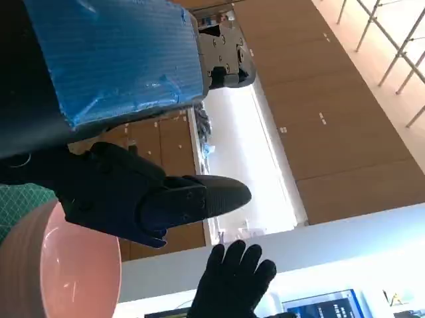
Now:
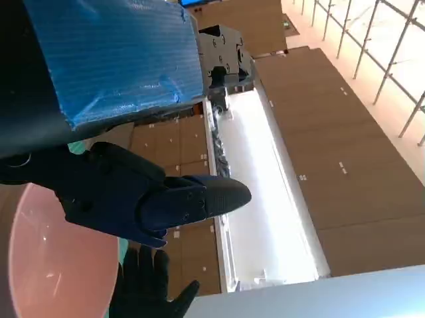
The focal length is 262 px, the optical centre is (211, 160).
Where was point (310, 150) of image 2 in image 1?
[291, 101]
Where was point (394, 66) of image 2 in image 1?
[379, 8]
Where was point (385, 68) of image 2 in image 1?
[370, 11]
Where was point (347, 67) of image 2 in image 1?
[331, 11]
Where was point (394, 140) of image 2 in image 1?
[374, 88]
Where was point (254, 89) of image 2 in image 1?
hidden
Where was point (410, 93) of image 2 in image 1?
[392, 39]
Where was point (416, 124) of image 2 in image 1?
[395, 72]
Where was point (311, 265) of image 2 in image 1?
[291, 214]
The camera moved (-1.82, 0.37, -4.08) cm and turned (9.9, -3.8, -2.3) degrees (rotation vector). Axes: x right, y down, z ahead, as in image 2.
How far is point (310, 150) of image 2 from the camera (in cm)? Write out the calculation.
Match in image 1: (291, 101)
Lens distortion: small
With the camera's turn undone = (291, 101) rotated by (-9.9, 3.8, 2.3) degrees = (310, 150)
Shift in x = 310 - 310 = 0 px, too small to triangulate
Estimated depth ≈ 237.3 cm
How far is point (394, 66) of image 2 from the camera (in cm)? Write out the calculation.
Match in image 1: (379, 8)
Lens distortion: small
With the camera's turn undone = (379, 8) rotated by (-9.9, 3.8, 2.3) degrees = (395, 65)
Shift in x = 395 - 394 = 1 px, too small to triangulate
Estimated depth ≈ 309.5 cm
